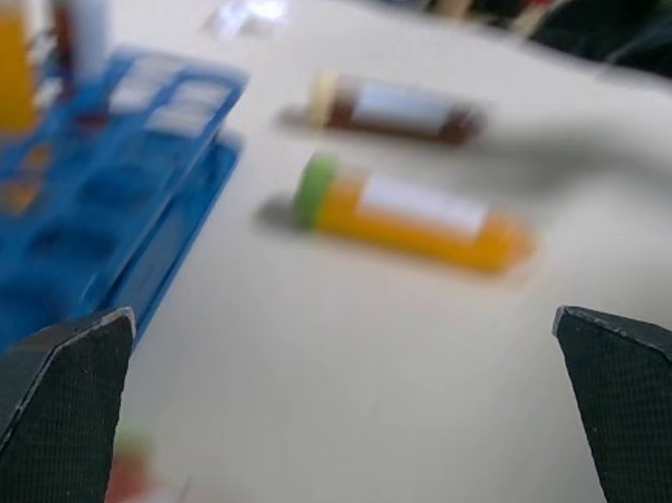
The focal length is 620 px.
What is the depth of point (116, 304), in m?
0.198
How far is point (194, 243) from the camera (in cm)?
28.1
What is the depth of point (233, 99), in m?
0.300
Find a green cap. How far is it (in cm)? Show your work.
Location: (322, 169)
Endpoints: (298, 222), (327, 155)
Apparent size = sqrt((327 - 298)^2 + (222 - 155)^2) = 73 px
True size: about 3.4 cm
Depth = focal length * true size / apparent size = 620 * 3.4 / 73 = 28.9 cm
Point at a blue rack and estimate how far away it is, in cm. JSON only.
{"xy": [70, 220], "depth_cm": 20.8}
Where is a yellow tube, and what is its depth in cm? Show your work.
Location: (387, 212)
Endpoints: (299, 187), (532, 246)
Apparent size = sqrt((532 - 299)^2 + (246 - 187)^2) = 240 px
True size: about 11.0 cm
Depth = focal length * true size / apparent size = 620 * 11.0 / 240 = 28.4 cm
